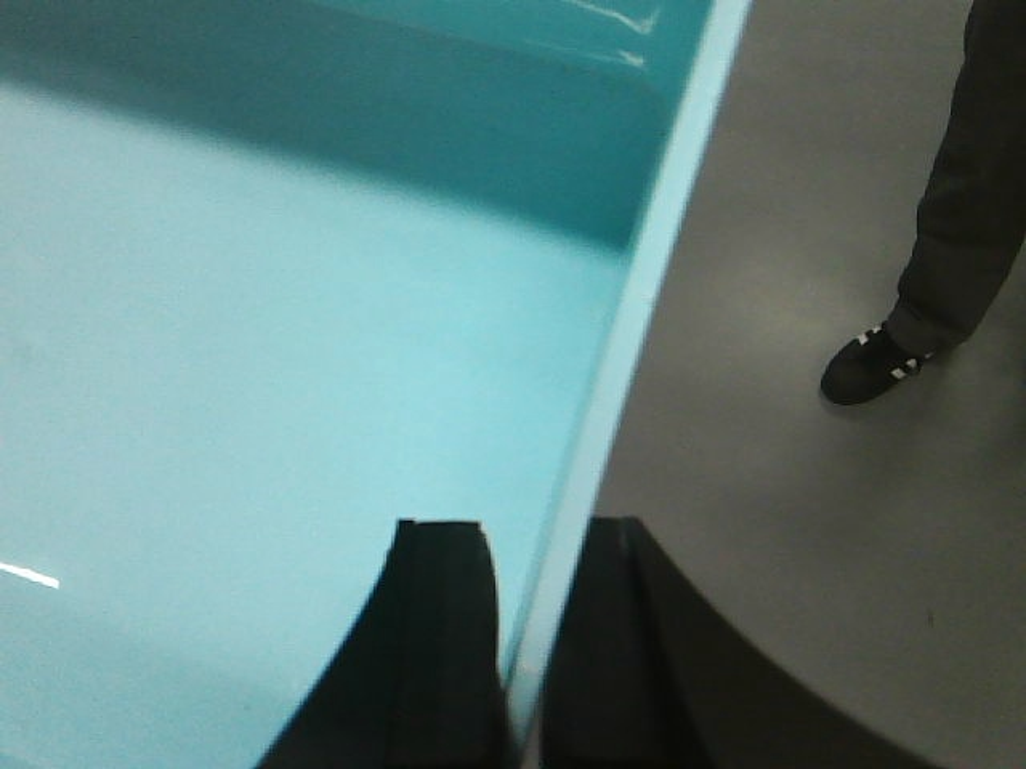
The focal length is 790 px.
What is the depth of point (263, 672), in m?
0.21
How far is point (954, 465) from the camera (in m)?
1.24
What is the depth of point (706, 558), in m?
1.23
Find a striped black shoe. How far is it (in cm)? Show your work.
Pixel: (871, 364)
Opposite edges: (857, 339), (887, 390)
Size in the image = √((887 - 857)² + (390 - 339)²) = 59 px
Actual size ≈ 9.4 cm
Distance = focal length · actual size / size in the image = 790 · 9.4 / 59 = 125.9 cm
